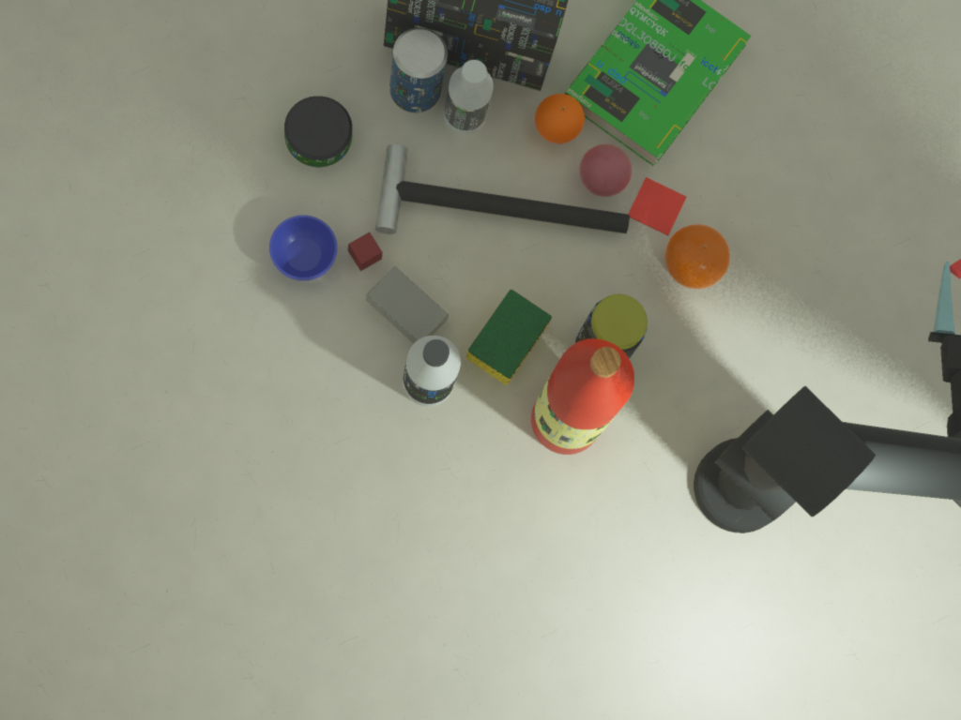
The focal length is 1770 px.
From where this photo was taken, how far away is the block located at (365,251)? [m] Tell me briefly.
Around 2.2 metres.

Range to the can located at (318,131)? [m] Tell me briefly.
I'd estimate 2.2 metres.

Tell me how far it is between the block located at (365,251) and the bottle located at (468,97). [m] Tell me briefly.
Roughly 0.2 metres.

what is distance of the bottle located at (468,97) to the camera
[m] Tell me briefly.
2.2 metres from the camera.

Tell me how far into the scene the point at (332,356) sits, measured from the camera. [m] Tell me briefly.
The camera is 2.2 metres from the point at (332,356).

